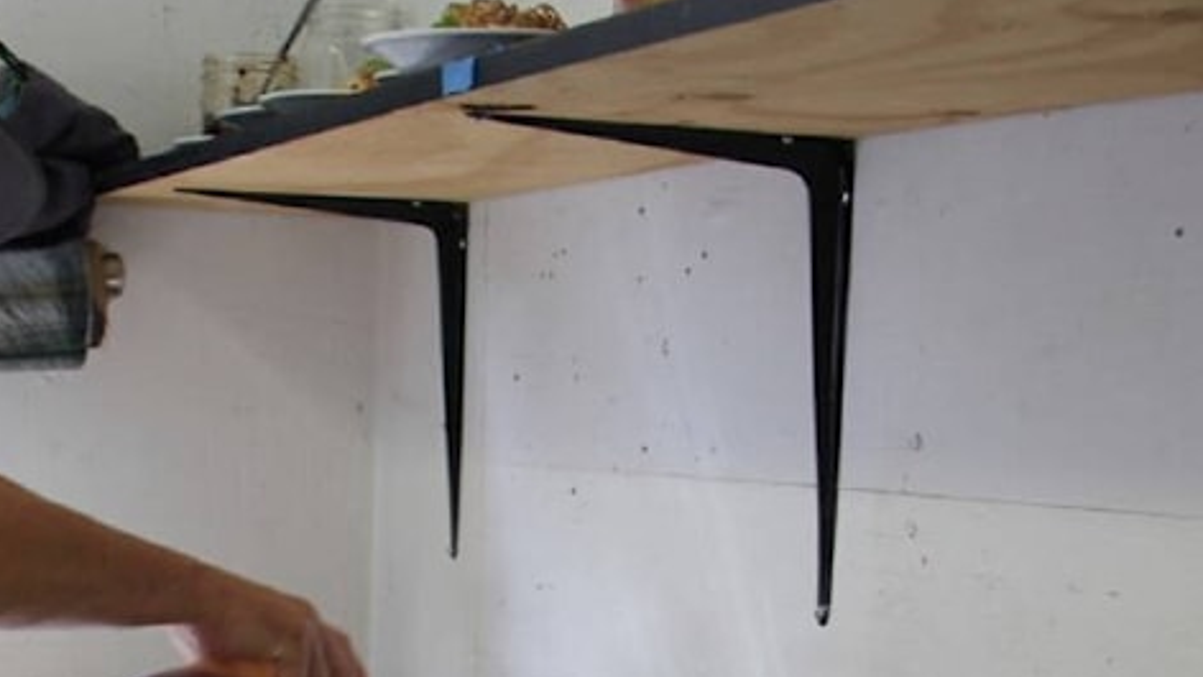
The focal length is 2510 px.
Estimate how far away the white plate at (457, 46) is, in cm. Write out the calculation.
Endpoints: (363, 49), (551, 31)
True size ≈ 14.2 cm
Size in pixels = √((551 − 363)² + (49 − 31)²) = 189 px
Depth = focal length × true size / size in pixels = 2510 × 14.2 / 189 = 188.6 cm
